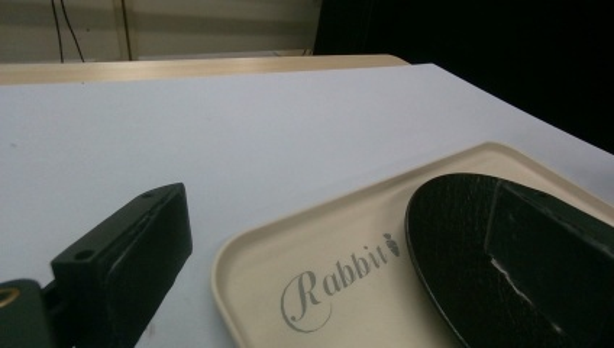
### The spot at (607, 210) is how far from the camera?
Roughly 31.5 centimeters.

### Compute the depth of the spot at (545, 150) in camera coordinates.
Roughly 43.2 centimeters.

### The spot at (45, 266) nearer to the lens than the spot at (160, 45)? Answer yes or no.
Yes.

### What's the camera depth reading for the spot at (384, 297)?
Roughly 18.7 centimeters.

